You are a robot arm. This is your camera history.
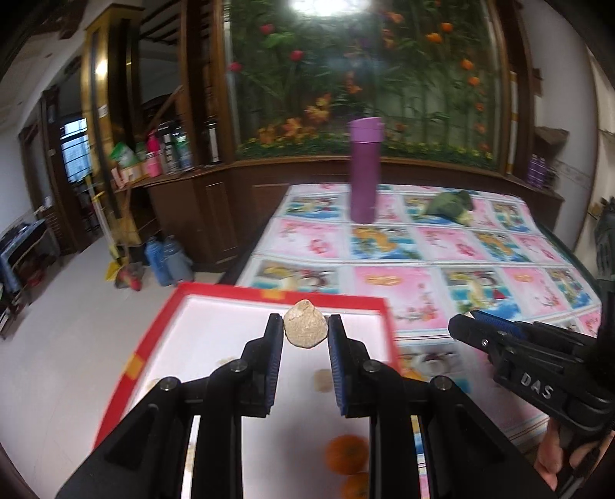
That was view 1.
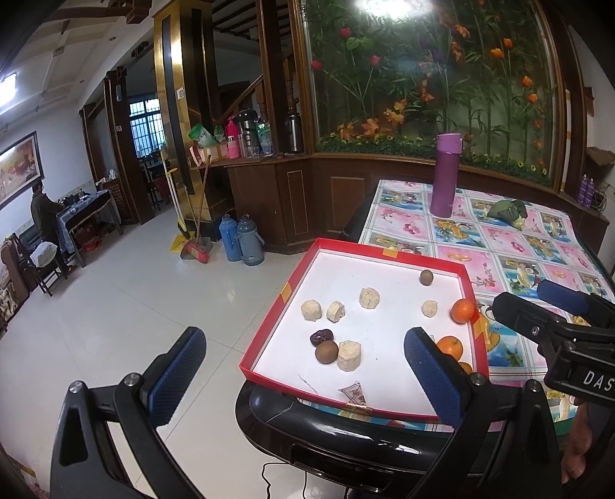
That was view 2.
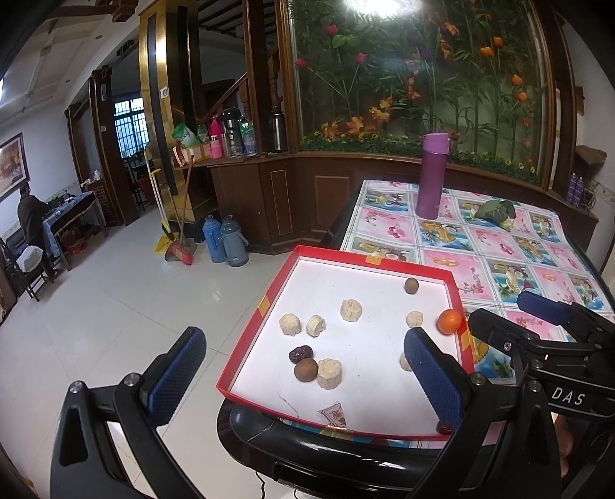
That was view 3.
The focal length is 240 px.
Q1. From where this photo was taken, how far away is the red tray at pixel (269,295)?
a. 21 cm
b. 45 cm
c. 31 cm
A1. c.

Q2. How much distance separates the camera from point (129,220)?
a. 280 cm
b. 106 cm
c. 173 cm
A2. a.

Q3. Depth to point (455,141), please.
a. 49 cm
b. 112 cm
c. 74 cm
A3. b.

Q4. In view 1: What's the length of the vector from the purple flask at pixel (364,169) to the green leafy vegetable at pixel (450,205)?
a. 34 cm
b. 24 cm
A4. b.

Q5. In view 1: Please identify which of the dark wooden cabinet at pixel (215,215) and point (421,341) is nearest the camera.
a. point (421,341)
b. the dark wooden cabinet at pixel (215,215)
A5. a.

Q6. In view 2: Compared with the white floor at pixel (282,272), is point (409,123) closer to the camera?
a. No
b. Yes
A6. b.

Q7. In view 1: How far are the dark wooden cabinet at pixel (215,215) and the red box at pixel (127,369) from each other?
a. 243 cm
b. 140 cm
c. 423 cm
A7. b.

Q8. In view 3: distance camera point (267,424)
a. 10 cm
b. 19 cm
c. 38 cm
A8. b.

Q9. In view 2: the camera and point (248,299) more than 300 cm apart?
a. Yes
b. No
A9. b.

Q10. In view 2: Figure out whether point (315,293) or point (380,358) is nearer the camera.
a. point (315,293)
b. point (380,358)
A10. b.

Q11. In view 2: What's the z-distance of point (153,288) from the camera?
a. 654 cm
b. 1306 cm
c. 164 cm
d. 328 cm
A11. c.

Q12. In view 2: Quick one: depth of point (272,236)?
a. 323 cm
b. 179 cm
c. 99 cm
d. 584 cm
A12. b.

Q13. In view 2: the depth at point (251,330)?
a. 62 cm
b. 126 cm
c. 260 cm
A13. b.

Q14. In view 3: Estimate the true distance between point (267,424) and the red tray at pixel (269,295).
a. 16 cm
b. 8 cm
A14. a.

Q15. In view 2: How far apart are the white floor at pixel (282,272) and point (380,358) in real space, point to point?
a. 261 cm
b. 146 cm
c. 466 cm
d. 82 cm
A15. b.

